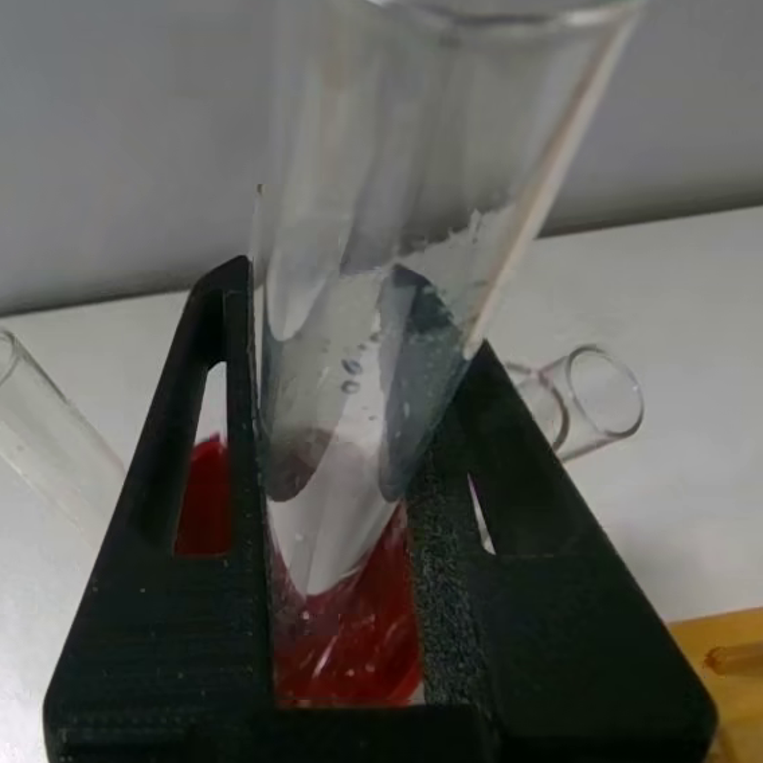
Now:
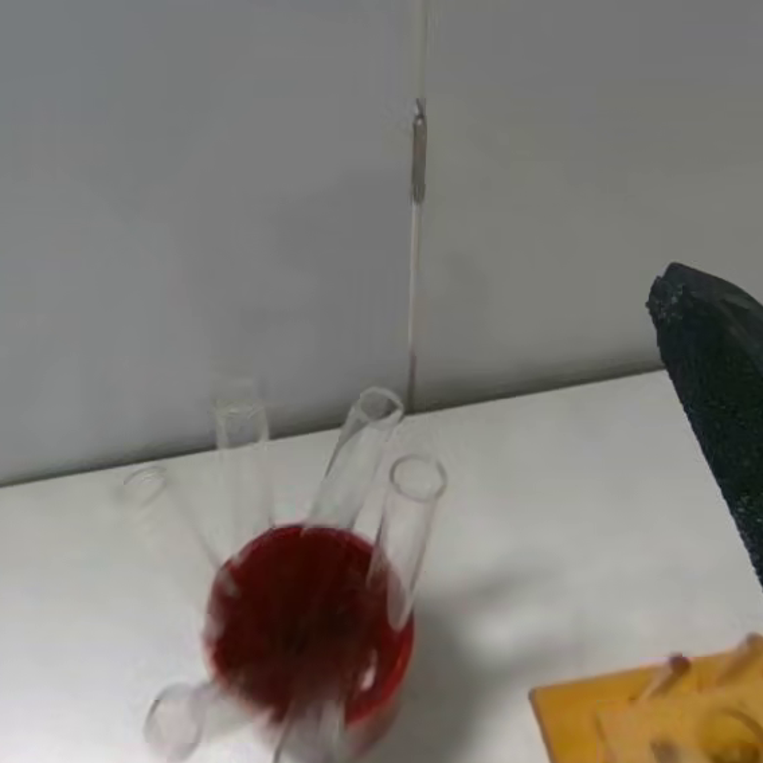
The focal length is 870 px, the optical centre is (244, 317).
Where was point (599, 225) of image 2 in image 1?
out of view
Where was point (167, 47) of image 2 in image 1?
out of view
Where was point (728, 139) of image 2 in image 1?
out of view
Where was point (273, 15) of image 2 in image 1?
out of view
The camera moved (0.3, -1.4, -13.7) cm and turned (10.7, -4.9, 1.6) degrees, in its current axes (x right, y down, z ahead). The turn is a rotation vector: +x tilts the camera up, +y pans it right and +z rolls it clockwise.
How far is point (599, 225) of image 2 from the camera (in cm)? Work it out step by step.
In image 1: out of view, so can't triangulate
Estimated depth ≈ 40.5 cm
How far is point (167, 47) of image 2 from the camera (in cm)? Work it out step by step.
In image 1: out of view, so can't triangulate
Estimated depth ≈ 30.7 cm
